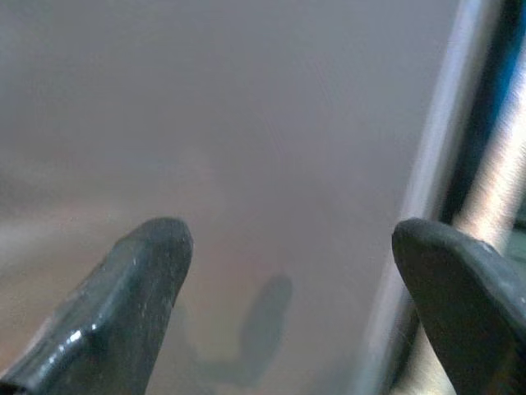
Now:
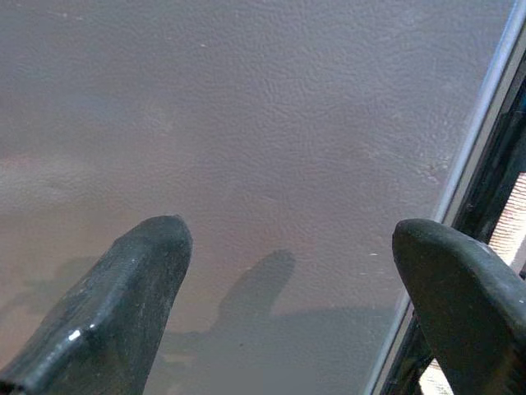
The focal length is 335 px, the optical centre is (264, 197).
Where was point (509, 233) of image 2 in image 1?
hidden
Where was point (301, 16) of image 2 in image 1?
[257, 104]
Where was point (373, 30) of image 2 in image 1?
[310, 114]
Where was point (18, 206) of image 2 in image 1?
[60, 243]
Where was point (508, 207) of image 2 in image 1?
hidden
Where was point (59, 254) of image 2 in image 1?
hidden
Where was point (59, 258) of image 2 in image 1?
hidden
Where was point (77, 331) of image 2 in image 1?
on the gripper
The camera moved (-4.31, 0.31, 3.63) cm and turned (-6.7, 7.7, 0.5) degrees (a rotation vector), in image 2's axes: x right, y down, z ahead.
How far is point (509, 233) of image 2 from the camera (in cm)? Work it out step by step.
Same point in image 1: hidden, so can't triangulate
Estimated depth ≈ 14.5 cm
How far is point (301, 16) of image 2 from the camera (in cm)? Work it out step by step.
Same point in image 1: (257, 104)
Lens distortion: small
Corrected for the turn = (257, 104) rotated by (6.7, -7.7, -0.5) degrees = (209, 59)
Shift in x = 209 − 301 = -92 px
Pixels from centre = 209 − 264 = -55 px
Depth = (focal length × move right − pixels from centre × move ahead) / shift = (335 × (-4.31) − (-55) × 3.63) / (-92) = (-1443.85 − (-199.65)) / (-92) = -1244.2 / (-92) = 13.5 cm
